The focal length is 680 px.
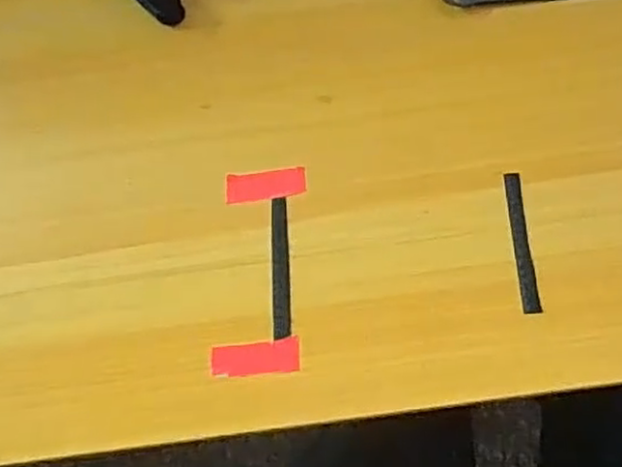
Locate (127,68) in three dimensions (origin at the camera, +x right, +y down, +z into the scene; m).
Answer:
(-0.122, -0.113, 0.464)

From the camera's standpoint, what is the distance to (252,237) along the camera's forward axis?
1.364 ft

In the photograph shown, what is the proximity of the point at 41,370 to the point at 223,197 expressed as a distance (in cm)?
14.4

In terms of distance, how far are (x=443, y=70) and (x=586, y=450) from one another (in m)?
0.29

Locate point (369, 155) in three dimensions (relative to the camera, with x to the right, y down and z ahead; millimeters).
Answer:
(38, -51, 426)

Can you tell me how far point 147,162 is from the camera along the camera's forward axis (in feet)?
1.47

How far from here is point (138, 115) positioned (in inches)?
17.89

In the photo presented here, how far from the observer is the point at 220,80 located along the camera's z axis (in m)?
0.45

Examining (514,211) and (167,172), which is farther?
(167,172)

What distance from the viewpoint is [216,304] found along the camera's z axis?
41.0 centimetres

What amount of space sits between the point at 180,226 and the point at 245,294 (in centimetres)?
6.8

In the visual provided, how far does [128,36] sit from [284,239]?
18.8 centimetres

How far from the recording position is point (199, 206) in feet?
1.42

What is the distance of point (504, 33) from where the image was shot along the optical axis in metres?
0.43

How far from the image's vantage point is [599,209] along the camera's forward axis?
15.85 inches

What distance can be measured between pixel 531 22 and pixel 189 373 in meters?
0.30

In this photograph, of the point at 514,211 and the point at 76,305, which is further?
the point at 76,305

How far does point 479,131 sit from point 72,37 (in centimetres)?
28.4

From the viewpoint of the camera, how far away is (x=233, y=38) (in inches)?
18.28

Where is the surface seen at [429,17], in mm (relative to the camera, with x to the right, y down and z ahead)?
(80, -146, 440)
